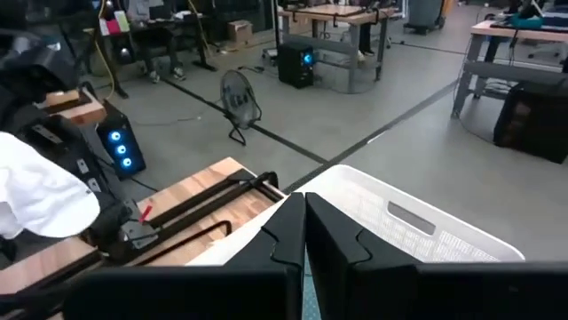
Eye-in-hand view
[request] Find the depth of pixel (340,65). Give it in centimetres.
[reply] 351
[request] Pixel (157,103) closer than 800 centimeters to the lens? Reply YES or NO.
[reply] YES
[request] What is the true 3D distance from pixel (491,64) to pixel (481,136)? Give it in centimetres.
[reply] 62
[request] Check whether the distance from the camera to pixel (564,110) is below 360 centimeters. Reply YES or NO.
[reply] YES
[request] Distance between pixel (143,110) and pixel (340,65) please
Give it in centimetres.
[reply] 237
